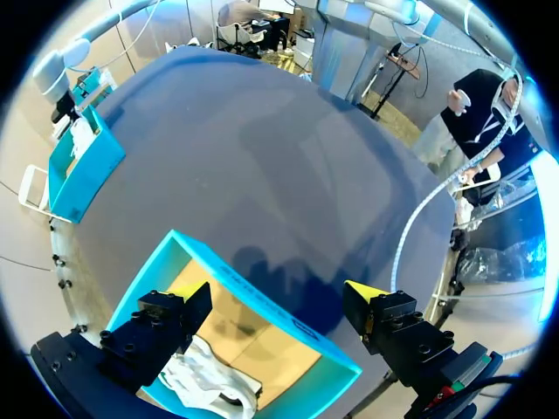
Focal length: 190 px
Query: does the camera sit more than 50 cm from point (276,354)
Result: No.
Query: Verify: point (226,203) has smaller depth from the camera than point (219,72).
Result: Yes.
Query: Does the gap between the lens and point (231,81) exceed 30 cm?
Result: Yes.
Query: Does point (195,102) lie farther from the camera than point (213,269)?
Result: Yes.
